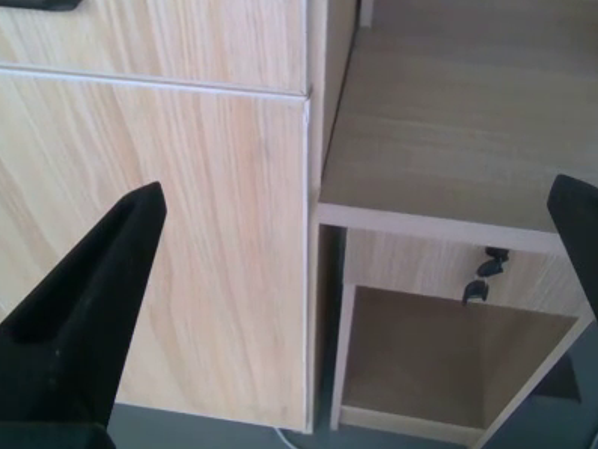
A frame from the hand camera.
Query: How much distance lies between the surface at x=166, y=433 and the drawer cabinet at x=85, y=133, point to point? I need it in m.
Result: 0.809 m
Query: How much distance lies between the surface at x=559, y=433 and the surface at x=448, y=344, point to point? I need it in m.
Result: 0.300 m
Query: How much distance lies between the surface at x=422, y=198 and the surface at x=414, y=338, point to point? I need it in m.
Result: 0.593 m
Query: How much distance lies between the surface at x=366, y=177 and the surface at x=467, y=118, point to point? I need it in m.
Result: 0.149 m
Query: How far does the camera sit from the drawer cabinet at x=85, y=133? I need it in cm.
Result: 45.8 cm
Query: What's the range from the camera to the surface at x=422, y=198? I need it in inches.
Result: 18.2 in
